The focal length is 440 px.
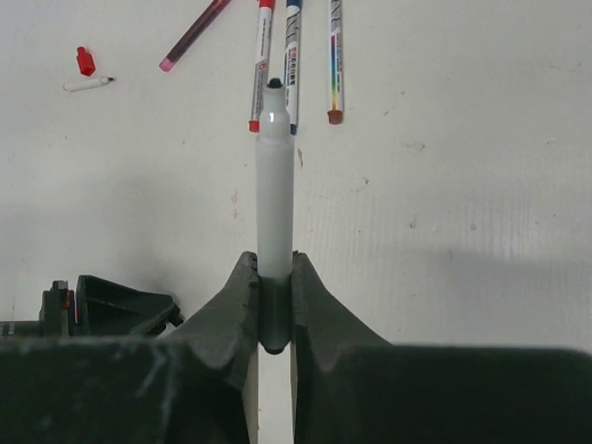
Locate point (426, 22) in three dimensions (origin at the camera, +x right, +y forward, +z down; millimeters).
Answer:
(85, 287, -130)

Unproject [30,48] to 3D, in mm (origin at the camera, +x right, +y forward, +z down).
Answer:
(-348, 558, -227)

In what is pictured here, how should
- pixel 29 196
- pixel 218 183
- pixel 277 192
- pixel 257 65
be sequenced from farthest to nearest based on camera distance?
pixel 29 196 > pixel 218 183 > pixel 257 65 > pixel 277 192

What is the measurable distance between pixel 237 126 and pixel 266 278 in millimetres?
265

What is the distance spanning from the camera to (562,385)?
3.3 centimetres

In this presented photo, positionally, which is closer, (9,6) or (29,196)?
(29,196)

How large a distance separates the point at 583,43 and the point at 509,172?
7.8 cm

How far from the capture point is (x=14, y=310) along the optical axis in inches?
21.10

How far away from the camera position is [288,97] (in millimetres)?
331

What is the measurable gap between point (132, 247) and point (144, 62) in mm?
185

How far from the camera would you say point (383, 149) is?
0.977 feet

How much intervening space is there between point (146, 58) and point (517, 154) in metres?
0.351

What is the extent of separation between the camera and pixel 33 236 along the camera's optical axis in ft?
1.717

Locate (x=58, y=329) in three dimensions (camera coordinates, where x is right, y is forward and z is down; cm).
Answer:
(-15.6, 28.5, 7.0)

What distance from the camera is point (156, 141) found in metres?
0.417

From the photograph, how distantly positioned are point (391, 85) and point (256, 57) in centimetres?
11.4

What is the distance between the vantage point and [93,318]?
1.061 ft

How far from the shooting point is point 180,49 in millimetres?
398

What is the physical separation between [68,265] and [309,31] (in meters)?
0.357

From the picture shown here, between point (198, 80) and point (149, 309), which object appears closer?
point (149, 309)

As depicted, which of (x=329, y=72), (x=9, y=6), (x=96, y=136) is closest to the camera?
(x=329, y=72)

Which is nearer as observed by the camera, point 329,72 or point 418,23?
point 418,23

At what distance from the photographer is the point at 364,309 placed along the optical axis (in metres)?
0.298
